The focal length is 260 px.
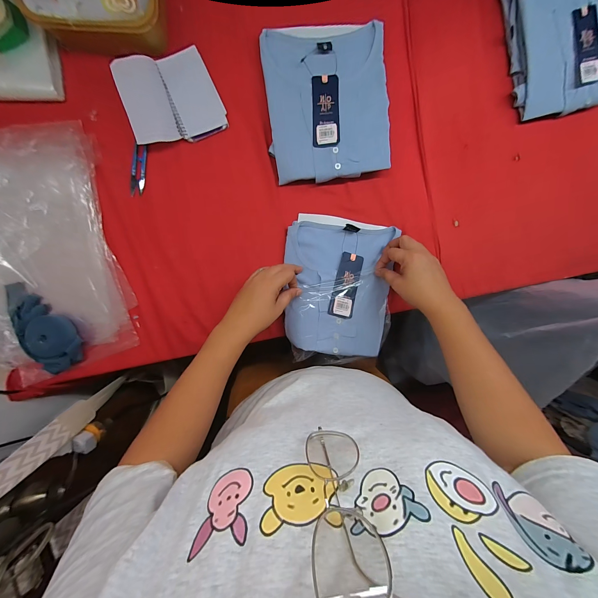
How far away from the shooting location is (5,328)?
489 millimetres

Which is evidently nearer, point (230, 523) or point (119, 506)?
point (230, 523)

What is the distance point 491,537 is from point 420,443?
67 mm

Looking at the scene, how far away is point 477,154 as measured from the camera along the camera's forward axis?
1.677ft

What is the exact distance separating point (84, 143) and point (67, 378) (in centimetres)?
43.4

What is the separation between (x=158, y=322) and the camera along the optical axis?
1.634 feet

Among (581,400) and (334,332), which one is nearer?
(334,332)

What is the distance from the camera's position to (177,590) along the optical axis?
157mm

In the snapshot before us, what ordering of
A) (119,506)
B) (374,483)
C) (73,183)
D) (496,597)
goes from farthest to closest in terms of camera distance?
1. (73,183)
2. (119,506)
3. (374,483)
4. (496,597)

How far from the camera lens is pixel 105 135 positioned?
0.458 meters

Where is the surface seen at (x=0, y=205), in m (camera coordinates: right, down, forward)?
(-0.518, -0.162, 0.442)

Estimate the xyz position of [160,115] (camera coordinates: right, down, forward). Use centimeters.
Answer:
(-24.4, -32.2, 44.8)

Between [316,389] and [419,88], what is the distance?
56.9cm

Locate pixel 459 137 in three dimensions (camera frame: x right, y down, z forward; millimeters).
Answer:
(314, -317, 501)

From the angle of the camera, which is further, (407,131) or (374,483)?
(407,131)

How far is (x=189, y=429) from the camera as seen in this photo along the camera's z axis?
341 mm

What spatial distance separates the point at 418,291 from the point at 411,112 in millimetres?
348

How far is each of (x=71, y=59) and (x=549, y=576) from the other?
2.783ft

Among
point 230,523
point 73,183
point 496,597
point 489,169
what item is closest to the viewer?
point 496,597

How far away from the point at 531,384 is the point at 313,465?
1.693 ft

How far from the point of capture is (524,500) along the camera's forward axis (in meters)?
0.196

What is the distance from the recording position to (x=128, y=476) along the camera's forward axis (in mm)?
275

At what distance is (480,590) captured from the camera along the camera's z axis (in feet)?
0.472
